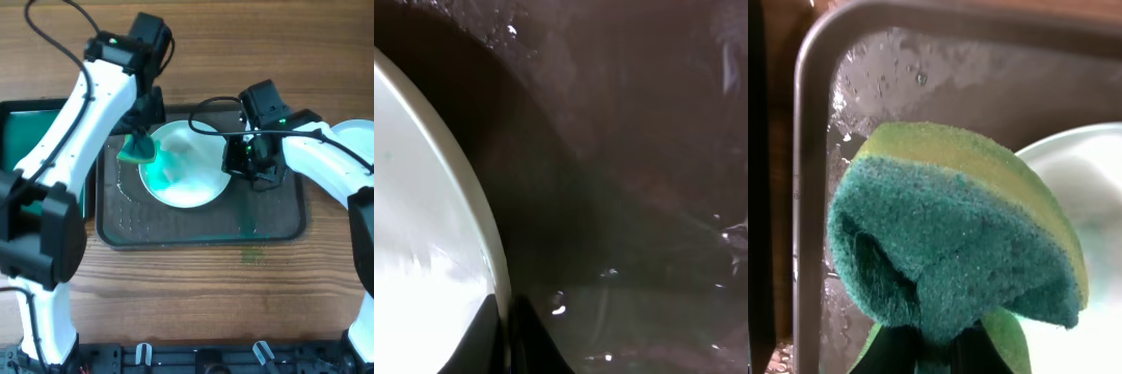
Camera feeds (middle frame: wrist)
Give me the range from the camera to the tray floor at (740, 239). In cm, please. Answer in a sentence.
The distance between the lens and the tray floor at (740, 239) is 8.8 cm.
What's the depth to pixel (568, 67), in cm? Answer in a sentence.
The distance from the camera to pixel (568, 67) is 8.2 cm.
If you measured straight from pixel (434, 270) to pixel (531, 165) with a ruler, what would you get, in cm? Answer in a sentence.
The 3D distance between pixel (434, 270) and pixel (531, 165) comes to 5.1 cm.
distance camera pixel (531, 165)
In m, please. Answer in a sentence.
The z-distance from the camera to pixel (531, 165) is 0.093 m.
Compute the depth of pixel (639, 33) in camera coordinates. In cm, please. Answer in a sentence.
Seen from the camera, pixel (639, 33) lies at a depth of 7.7 cm.
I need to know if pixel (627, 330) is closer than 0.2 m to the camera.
Yes.
